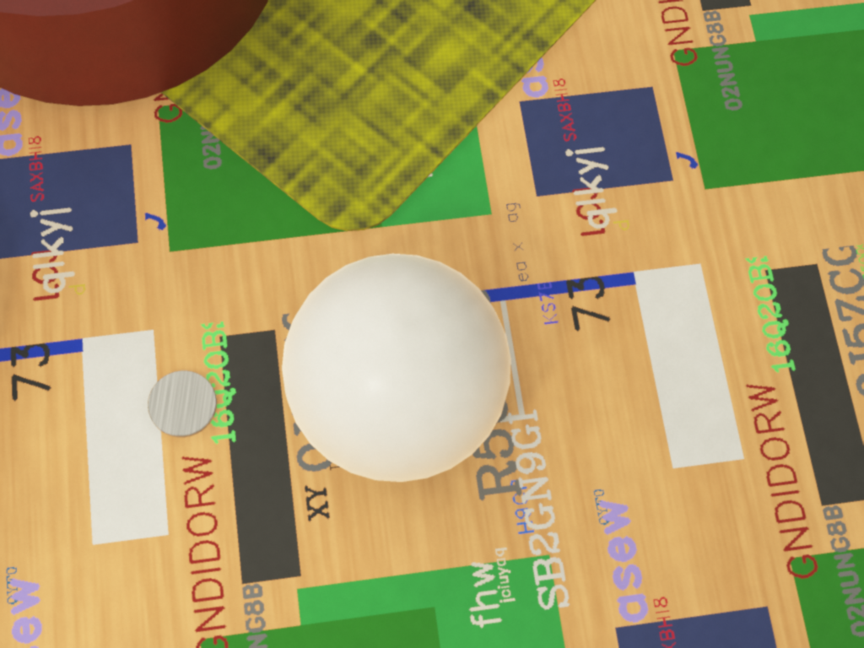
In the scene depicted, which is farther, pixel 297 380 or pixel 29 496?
pixel 29 496

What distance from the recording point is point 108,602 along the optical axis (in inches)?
13.75

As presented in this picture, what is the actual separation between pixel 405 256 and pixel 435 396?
4.0 cm

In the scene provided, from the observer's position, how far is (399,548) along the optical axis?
356mm

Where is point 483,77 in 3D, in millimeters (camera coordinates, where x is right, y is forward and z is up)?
(15, 404, 74)

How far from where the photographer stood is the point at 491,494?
362mm

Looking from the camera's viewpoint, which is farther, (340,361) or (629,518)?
(629,518)

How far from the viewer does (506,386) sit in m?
0.335

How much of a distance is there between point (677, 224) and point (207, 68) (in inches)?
5.80

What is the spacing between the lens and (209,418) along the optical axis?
1.196ft

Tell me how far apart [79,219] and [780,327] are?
0.203 metres

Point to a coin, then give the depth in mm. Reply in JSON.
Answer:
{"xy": [182, 403], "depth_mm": 366}

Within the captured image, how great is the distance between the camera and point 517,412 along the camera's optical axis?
0.370 metres

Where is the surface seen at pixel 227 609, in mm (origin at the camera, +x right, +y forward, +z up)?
(-53, 349, -75)

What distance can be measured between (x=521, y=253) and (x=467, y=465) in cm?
6.5

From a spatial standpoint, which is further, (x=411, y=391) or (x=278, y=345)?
(x=278, y=345)

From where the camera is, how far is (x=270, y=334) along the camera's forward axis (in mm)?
376

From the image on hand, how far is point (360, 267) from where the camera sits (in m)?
0.331
